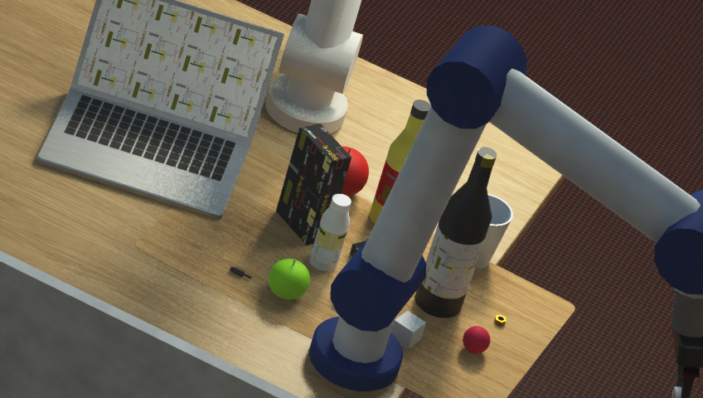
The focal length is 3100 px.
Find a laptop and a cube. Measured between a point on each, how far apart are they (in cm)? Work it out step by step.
Laptop: pixel (164, 102), depth ≈ 507.2 cm
Cube: pixel (408, 329), depth ≈ 475.9 cm
Difference across the image ≈ 53.1 cm
Depth difference = 507.2 - 475.9 = 31.3 cm
Distance = √(difference across the image² + depth difference²) = √(53.1² + 31.3²) = 61.6 cm
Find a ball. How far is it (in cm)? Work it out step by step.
Pixel: (476, 339)
Edges: (467, 330), (486, 349)
Size in pixels = √((486 - 467)² + (349 - 330)²) = 27 px
Real size ≈ 4.2 cm
Distance from the camera = focal length × real size / size in pixels = 3100 × 4.2 / 27 = 482.2 cm
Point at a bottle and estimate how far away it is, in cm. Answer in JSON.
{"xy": [458, 242], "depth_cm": 476.5}
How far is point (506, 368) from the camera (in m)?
4.80
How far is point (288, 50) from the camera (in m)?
5.08
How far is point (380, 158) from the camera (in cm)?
514.8
